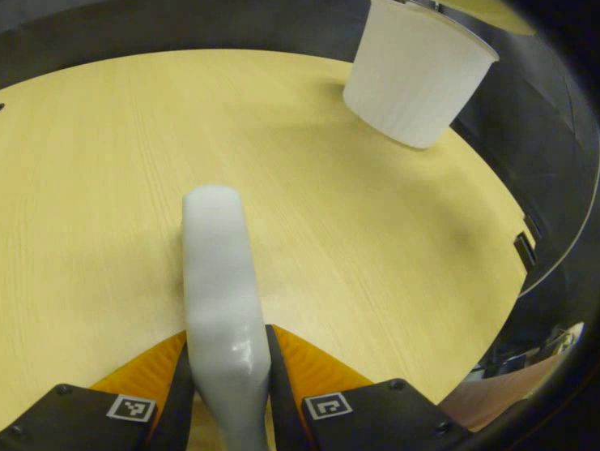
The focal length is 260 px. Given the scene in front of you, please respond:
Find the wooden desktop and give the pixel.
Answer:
[58,229]

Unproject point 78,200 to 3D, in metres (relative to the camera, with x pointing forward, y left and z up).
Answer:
(0.152, 0.176, 0.022)

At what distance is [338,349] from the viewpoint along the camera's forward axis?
164 millimetres

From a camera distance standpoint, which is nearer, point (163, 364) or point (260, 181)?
point (163, 364)

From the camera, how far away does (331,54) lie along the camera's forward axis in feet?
1.768

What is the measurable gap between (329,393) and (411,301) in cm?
15.9

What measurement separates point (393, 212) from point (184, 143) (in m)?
0.226

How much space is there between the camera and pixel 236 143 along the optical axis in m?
0.243

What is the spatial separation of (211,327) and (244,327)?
14mm

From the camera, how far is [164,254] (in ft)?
0.519

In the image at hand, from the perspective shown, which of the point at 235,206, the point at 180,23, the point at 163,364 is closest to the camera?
the point at 163,364

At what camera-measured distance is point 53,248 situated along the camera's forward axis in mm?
125

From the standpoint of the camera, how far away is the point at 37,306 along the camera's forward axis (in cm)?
9.9

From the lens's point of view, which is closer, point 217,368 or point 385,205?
point 217,368

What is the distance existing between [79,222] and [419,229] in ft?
1.042

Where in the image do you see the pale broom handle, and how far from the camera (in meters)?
[220,278], 0.109 meters

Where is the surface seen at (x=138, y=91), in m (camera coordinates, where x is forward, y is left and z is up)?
(0.255, 0.205, 0.211)

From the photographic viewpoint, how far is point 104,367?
10.2 cm

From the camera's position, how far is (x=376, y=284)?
0.667 ft

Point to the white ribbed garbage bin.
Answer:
(414,70)
